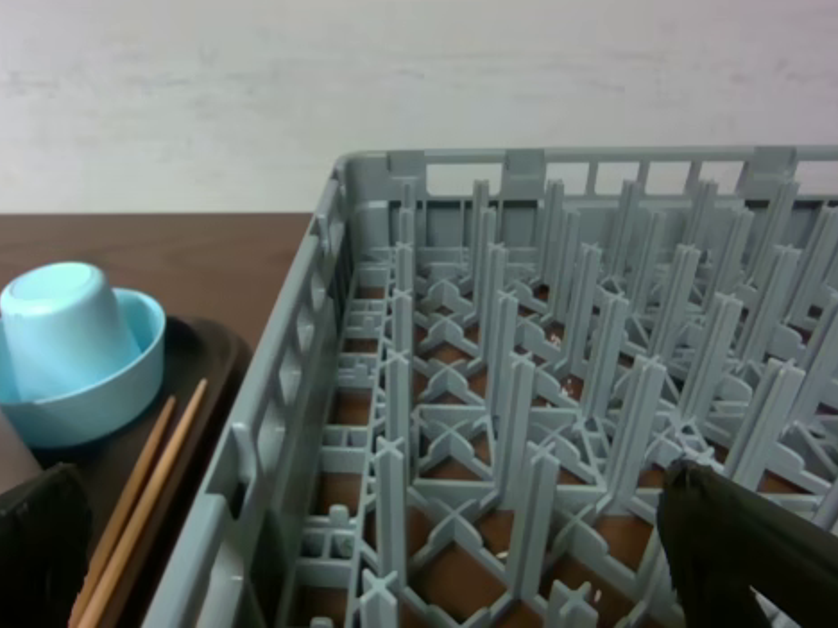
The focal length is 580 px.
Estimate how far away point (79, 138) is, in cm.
58.9
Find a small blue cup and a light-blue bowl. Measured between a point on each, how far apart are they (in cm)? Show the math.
Small blue cup: pixel (70, 340), depth ≈ 31.2 cm
Light-blue bowl: pixel (67, 421), depth ≈ 32.4 cm
Difference across the image ≈ 4.7 cm
Depth difference = 32.4 - 31.2 = 1.2 cm
Distance = √(difference across the image² + depth difference²) = √(4.7² + 1.2²) = 4.9 cm
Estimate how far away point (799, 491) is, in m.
0.29
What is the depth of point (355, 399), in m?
0.35
